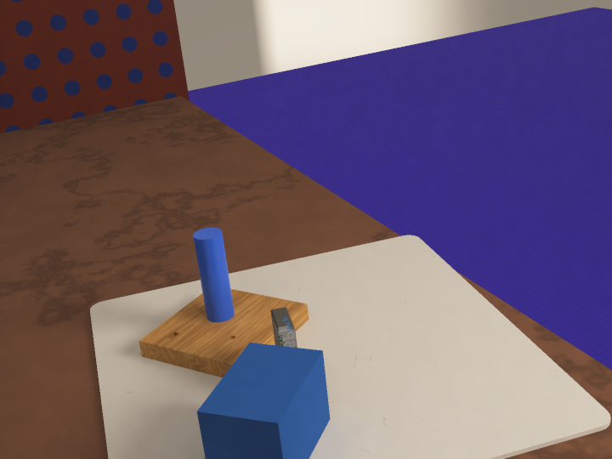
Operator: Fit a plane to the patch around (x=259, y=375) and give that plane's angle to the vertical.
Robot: 90°
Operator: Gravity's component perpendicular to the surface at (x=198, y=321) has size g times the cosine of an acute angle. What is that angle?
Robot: 0°
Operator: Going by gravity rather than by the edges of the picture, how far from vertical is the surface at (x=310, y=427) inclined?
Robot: 0°
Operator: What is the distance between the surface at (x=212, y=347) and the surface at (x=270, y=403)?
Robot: 13.5 cm
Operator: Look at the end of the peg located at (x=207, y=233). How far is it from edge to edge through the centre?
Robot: 2.0 cm
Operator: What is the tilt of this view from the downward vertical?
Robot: 66°
